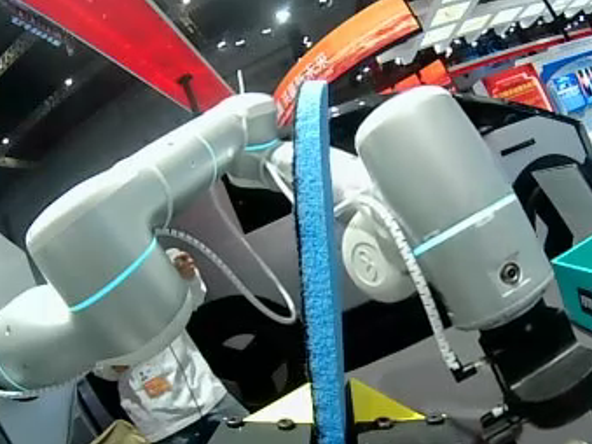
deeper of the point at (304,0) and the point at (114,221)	The point at (304,0).
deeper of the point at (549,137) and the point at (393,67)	The point at (393,67).
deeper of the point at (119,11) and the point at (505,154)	The point at (119,11).
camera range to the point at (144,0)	15.1ft.
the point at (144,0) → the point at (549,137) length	18.3ft.
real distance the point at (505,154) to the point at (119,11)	17.9ft.
